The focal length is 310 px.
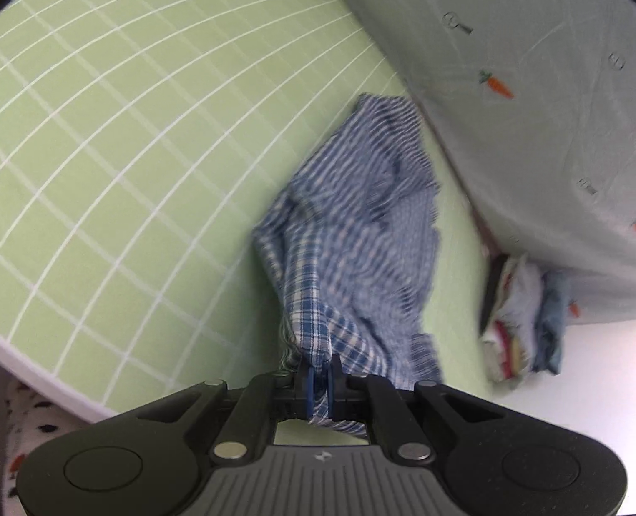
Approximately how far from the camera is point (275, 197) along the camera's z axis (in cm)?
25.5

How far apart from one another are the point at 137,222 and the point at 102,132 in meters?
0.068

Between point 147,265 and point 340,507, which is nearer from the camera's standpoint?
point 340,507

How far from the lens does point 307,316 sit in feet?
0.480

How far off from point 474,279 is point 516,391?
0.468 metres

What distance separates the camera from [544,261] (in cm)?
73.7

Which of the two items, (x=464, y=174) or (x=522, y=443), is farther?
(x=464, y=174)

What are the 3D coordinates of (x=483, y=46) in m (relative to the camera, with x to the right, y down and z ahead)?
(0.272, -0.364, 0.374)

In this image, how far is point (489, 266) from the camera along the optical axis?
801 mm

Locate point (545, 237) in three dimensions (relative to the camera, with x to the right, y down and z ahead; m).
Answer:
(0.609, -0.068, 0.670)

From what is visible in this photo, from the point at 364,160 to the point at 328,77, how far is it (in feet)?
0.423

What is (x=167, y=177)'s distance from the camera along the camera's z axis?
0.187 meters

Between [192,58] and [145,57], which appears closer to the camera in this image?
[145,57]

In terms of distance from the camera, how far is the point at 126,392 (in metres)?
0.147

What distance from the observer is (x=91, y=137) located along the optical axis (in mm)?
147

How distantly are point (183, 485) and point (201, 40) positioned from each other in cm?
30.3

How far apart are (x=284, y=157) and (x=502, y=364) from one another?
30.74 inches

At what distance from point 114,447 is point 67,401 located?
0.125 metres

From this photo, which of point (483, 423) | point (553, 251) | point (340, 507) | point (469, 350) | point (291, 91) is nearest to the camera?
point (340, 507)

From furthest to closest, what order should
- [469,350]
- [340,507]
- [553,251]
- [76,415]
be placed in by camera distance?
[553,251], [469,350], [76,415], [340,507]

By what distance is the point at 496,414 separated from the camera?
0.066m

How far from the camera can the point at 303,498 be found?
0.043m

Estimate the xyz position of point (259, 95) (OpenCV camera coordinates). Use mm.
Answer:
(-54, -151, 256)
